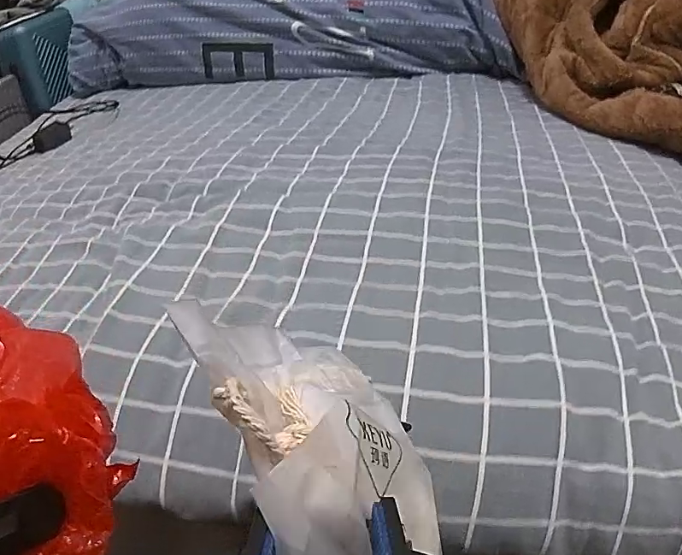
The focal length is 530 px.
Question: Locate a grid-patterned bed with one point.
Answer: (489, 310)

Question: Does the photo show a translucent white pouch?
Answer: yes

Question: Is the separation between the spot at pixel (667, 339) and the camera under 10 centimetres?
Answer: no

